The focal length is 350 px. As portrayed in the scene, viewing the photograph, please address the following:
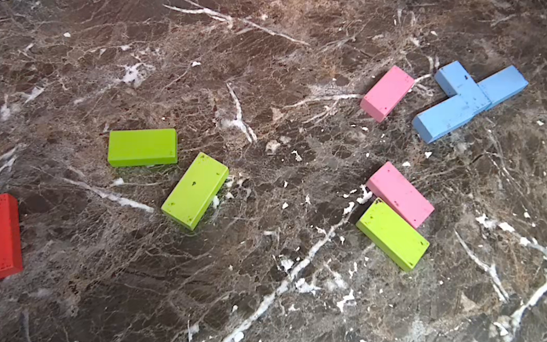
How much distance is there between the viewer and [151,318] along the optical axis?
0.28 m

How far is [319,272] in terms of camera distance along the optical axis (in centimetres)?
30.5

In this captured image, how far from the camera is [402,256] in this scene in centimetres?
29.9

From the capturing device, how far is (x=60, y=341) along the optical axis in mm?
273

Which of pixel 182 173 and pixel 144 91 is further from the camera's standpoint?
pixel 144 91

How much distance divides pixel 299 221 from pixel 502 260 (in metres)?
0.20

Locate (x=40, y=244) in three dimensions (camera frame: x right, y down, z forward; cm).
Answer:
(-19.1, 5.7, 30.2)

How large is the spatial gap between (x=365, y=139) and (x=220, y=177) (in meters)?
0.15

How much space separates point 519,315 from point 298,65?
12.52 inches

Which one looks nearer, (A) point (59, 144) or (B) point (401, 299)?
(B) point (401, 299)

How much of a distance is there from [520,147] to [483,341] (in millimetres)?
204

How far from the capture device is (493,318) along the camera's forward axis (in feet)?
0.97

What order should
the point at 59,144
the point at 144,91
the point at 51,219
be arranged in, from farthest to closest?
1. the point at 144,91
2. the point at 59,144
3. the point at 51,219

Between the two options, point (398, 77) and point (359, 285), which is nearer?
point (359, 285)

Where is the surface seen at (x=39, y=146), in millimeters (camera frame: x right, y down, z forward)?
(-213, -20, 338)

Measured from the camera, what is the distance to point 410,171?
352 mm

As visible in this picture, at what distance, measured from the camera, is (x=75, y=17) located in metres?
0.40

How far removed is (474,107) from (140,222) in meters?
0.36

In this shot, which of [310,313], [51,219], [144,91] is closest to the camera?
[310,313]

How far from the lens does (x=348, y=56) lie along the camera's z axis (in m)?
0.41

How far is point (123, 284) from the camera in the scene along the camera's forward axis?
29.2 centimetres

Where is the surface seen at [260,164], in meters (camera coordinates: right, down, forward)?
(-0.011, -0.005, 0.344)

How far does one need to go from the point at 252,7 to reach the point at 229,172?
0.20m
